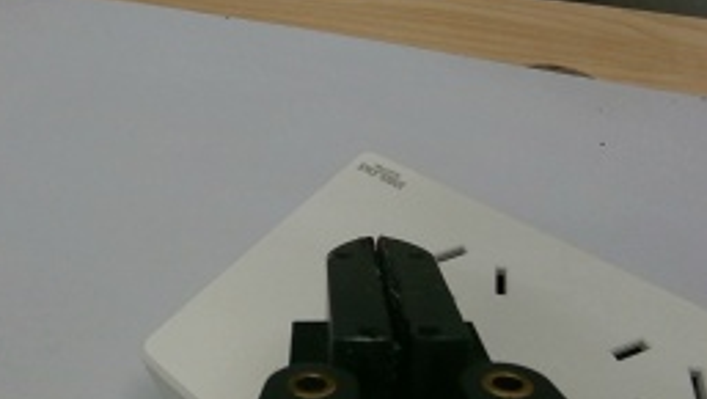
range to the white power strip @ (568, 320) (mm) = 129
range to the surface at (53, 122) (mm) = 235
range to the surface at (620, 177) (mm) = 196
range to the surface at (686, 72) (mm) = 270
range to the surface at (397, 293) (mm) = 86
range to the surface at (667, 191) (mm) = 191
